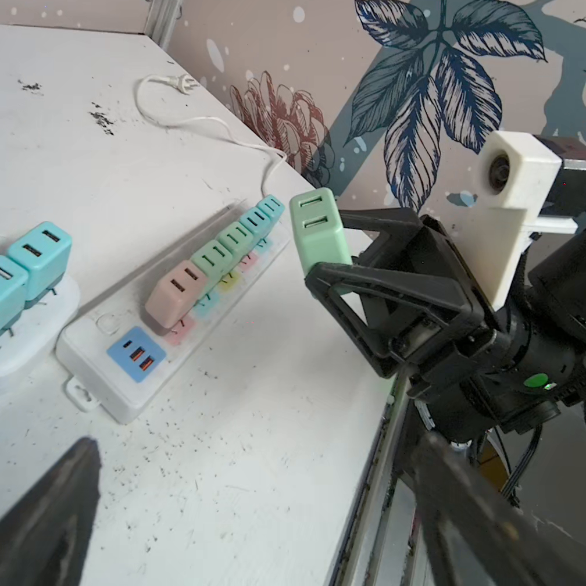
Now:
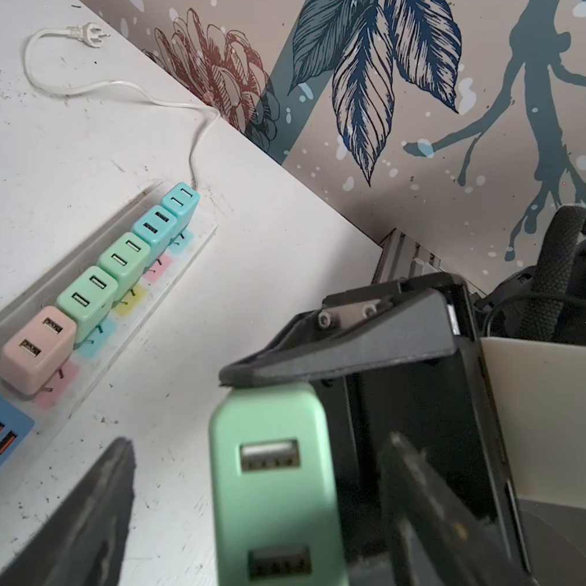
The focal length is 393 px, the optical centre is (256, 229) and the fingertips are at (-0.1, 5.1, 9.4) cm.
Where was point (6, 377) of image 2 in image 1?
[152, 309]
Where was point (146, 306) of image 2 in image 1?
[241, 288]
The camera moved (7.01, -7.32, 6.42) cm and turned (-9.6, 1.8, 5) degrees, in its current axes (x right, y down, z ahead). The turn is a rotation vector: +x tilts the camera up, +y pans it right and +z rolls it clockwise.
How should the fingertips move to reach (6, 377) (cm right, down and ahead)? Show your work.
Match in image 1: (152, 309)
Lens distortion: small
Corrected for the turn = (152, 309) rotated by (9.6, -1.8, -5) degrees = (146, 252)
Parallax in x = 146 - 6 = 140 px
Pixels from centre = 146 - 256 = -110 px
Depth = (focal length × move right - pixels from centre × move ahead) / parallax = (393 × 7.01 - (-110) × 6.42) / 140 = (2754.93 - (-706.2)) / 140 = 3461.13 / 140 = 24.7 cm
Right of the camera ≈ -15.7 cm
Down from the camera ≈ 8.7 cm
Offset = (right, down, depth) - fingertips = (-15.7, 8.7, 24.7) - (-0.1, 5.1, 9.4) = (-15.6, 3.6, 15.3) cm
Between the fingers? no
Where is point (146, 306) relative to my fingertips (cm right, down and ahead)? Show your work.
Match in image 1: (241, 288)
Lens distortion: small
Corrected for the turn = (241, 288) rotated by (9.6, -1.8, -5) degrees = (231, 223)
Parallax in x = 231 - 146 = 85 px
Pixels from centre = 231 - 256 = -25 px
Depth = (focal length × move right - pixels from centre × move ahead) / parallax = (393 × 7.01 - (-25) × 6.42) / 85 = (2754.93 - (-160.5)) / 85 = 2915.43 / 85 = 34.3 cm
Right of the camera ≈ -9.6 cm
Down from the camera ≈ 6.3 cm
Offset = (right, down, depth) - fingertips = (-9.6, 6.3, 34.3) - (-0.1, 5.1, 9.4) = (-9.5, 1.2, 24.9) cm
Between the fingers? no
